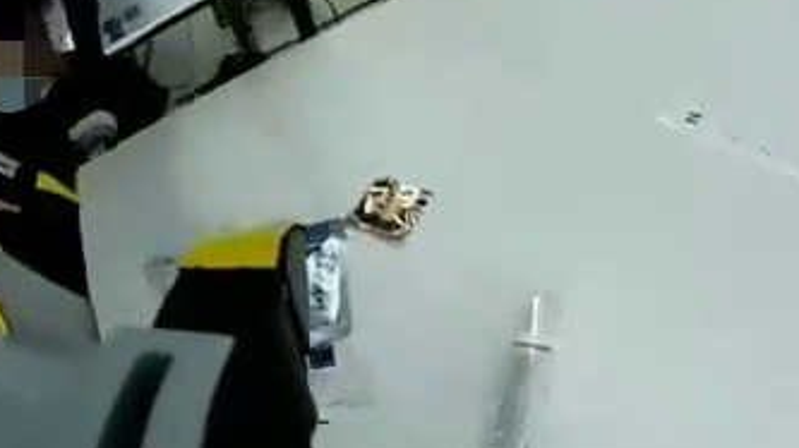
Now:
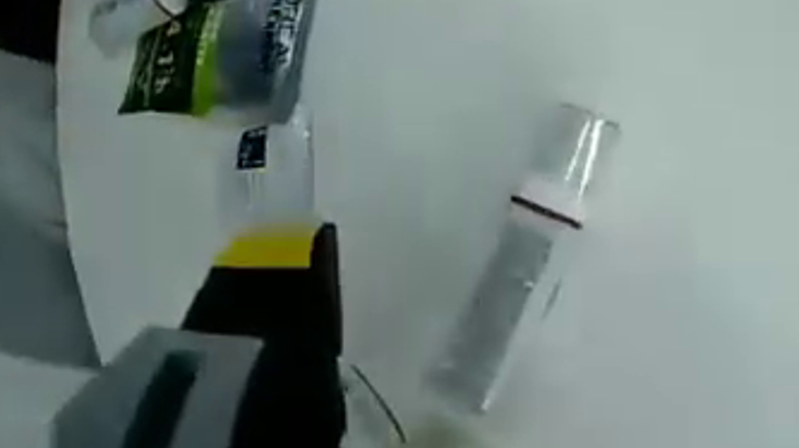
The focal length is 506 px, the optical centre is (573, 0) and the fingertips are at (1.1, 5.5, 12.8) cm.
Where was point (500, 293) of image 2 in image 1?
[519, 391]
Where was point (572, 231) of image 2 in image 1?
[546, 354]
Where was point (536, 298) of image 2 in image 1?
[535, 390]
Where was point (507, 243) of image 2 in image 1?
[514, 364]
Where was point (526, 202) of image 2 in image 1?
[521, 343]
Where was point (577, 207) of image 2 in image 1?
[546, 340]
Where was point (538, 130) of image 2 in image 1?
[515, 313]
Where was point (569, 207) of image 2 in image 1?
[542, 341]
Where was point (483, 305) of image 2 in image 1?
[510, 400]
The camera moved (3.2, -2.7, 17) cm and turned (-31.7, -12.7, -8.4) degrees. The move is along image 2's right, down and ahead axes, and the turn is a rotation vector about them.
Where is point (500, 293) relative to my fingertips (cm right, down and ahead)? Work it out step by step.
Match in image 1: (519, 391)
Lens distortion: too large to triangulate
Depth by eye ≈ 14.9 cm
Right of the camera ≈ -2.5 cm
Down from the camera ≈ 9.9 cm
From the fingertips = (right, down, depth) - fingertips = (-2.5, 9.9, 14.9) - (1.1, 5.5, 12.8) = (-3.6, 4.4, 2.1) cm
Between the fingers? no
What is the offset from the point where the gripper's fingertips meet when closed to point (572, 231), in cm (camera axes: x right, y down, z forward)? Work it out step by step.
Match in image 1: (546, 354)
Lens distortion: too large to triangulate
Depth by eye ≈ 16.0 cm
Right of the camera ≈ 0.0 cm
Down from the camera ≈ 7.9 cm
From the fingertips = (right, down, depth) - fingertips = (0.0, 7.9, 16.0) - (1.1, 5.5, 12.8) = (-1.1, 2.4, 3.2) cm
Between the fingers? no
